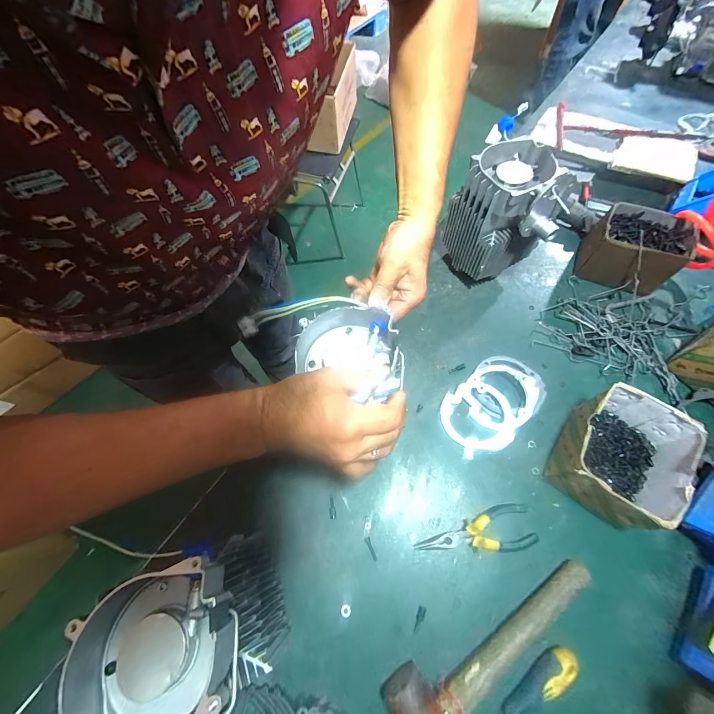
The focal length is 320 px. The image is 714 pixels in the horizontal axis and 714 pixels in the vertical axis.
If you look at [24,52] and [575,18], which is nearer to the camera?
[24,52]

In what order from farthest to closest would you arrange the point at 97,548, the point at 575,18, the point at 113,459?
1. the point at 575,18
2. the point at 97,548
3. the point at 113,459

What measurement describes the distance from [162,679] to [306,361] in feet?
0.933

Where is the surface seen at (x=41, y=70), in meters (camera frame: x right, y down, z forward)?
(-0.126, -0.114, 0.126)

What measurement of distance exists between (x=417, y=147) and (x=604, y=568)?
1.884 ft

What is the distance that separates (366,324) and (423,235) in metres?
0.123

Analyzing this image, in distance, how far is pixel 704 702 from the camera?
0.324m

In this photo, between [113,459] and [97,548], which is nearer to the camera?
[113,459]

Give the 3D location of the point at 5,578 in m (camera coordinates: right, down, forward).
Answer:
(-1.004, 0.634, 0.902)

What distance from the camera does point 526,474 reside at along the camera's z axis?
462 millimetres

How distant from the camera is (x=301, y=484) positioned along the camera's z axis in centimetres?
47.3

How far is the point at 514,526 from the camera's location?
43.2 cm

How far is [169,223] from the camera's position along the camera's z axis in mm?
203

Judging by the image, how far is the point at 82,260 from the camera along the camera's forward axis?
19.3 centimetres

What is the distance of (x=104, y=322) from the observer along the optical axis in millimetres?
376

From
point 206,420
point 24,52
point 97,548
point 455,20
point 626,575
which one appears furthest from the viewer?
point 97,548

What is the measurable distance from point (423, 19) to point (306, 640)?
0.700 meters

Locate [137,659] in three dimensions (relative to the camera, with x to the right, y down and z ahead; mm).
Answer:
(-167, 230, 240)

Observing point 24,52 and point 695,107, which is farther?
point 695,107

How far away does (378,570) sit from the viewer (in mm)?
422

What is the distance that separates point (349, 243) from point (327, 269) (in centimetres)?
19.6

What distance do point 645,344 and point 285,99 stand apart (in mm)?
651

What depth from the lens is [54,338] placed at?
1.295ft
